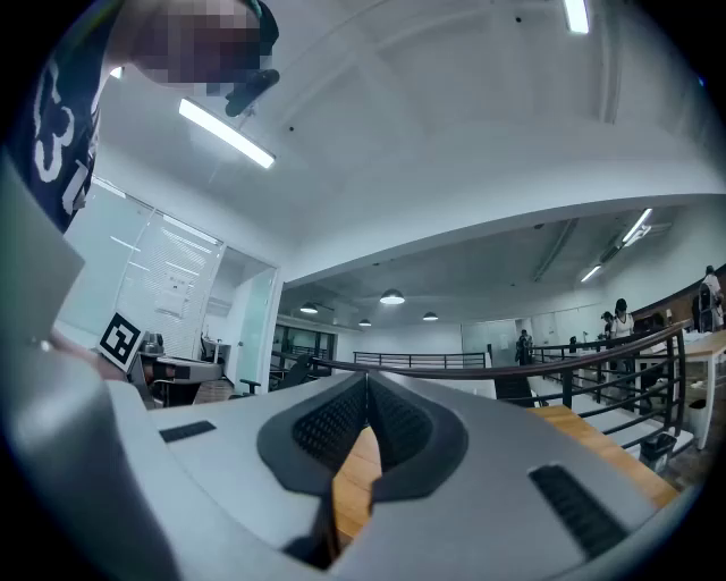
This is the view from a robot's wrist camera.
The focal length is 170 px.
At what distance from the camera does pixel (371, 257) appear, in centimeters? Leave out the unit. 190.6
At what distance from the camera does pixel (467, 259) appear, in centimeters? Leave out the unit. 389.4
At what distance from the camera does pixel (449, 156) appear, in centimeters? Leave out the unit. 165.2
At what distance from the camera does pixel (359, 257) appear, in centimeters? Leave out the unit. 193.9
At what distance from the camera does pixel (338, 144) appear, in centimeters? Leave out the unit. 203.8
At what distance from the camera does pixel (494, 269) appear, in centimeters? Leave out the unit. 413.5
